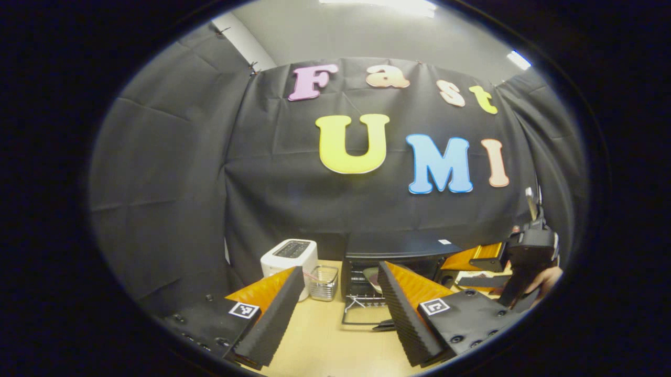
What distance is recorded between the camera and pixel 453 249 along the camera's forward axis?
0.33 m

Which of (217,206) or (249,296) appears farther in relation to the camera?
(217,206)

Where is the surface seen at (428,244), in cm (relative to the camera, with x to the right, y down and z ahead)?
(26.2, 16.8, 39.9)

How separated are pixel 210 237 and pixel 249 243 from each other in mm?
215

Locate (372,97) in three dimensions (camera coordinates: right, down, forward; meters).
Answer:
(0.191, -0.552, 0.726)

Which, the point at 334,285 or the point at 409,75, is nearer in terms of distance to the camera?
the point at 334,285

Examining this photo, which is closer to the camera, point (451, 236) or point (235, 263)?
point (451, 236)

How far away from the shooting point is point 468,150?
2.000ft

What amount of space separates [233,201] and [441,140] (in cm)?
106.9

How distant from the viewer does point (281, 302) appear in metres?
0.08

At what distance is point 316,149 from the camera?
71.3 centimetres

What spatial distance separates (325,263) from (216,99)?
1152mm

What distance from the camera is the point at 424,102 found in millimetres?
676

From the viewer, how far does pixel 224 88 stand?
657 mm

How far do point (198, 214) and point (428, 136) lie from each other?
1.12m

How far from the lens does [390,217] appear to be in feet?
2.17

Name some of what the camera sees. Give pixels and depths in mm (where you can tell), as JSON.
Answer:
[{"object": "white toaster", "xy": [288, 257], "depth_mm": 420}, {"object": "small clear basket", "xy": [323, 283]}, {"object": "oven", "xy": [398, 245], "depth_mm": 424}, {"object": "door", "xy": [361, 317], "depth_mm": 318}]

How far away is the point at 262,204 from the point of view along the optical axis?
0.73 metres
